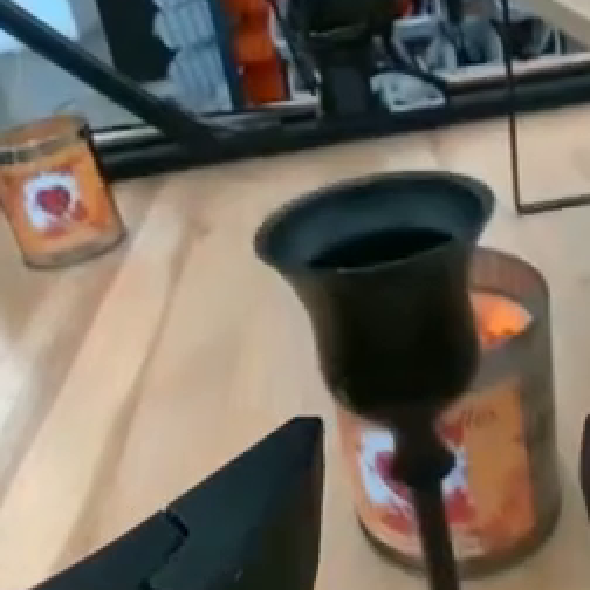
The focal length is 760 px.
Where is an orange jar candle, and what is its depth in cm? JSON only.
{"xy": [55, 197], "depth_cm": 52.3}
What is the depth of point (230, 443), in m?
0.339
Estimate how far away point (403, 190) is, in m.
0.113
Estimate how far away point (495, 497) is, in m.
0.244
